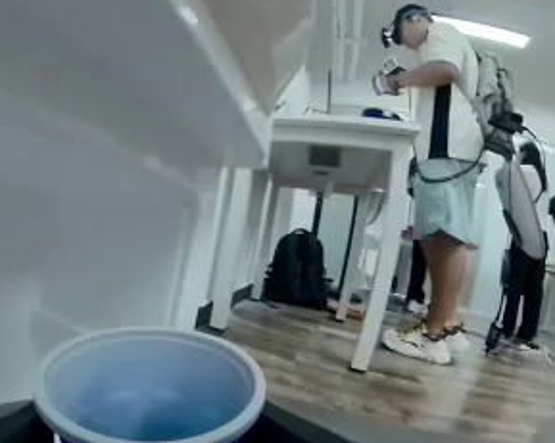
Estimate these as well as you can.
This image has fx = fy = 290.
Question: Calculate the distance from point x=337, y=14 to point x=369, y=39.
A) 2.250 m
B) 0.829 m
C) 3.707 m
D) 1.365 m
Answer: D

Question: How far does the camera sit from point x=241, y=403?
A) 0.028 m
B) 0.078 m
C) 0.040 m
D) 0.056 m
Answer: B

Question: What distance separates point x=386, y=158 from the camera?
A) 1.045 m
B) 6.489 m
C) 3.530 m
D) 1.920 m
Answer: A

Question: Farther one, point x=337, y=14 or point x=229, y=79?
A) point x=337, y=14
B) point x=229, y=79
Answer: A

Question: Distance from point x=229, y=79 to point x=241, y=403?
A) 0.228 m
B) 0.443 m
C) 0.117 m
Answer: C

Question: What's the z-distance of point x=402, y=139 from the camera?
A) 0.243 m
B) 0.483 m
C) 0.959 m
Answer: C

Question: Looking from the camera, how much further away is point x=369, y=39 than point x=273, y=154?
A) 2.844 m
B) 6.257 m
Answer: A

